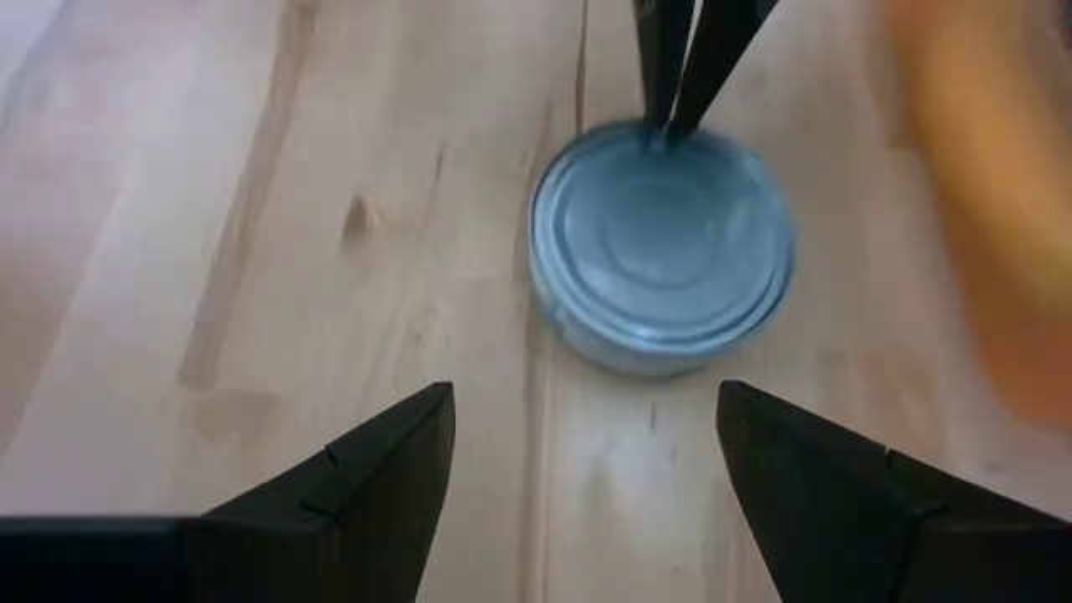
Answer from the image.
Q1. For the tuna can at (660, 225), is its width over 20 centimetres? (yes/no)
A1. No

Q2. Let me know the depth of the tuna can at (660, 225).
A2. The tuna can at (660, 225) sits about 173 millimetres away.

